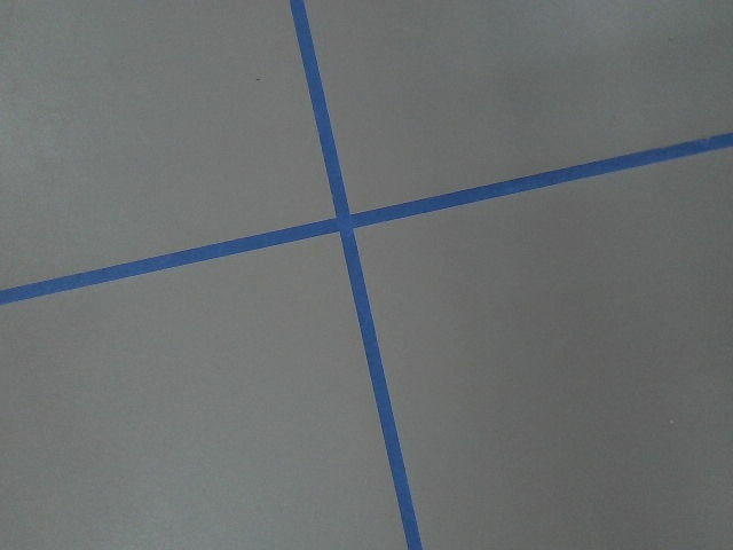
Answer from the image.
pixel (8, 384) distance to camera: 380 millimeters.
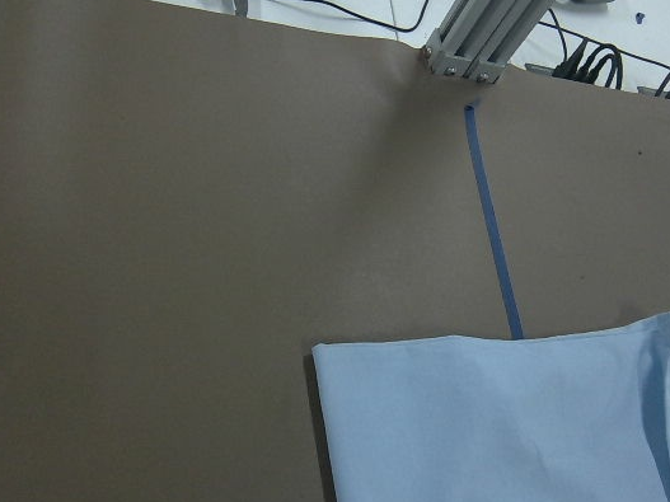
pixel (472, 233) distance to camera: 456 millimeters.
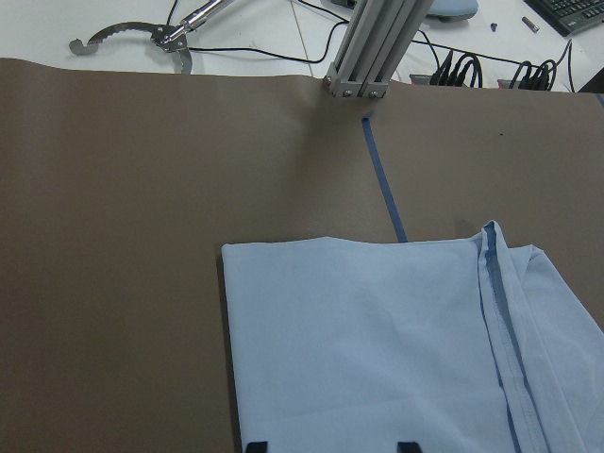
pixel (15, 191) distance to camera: 357 millimeters.
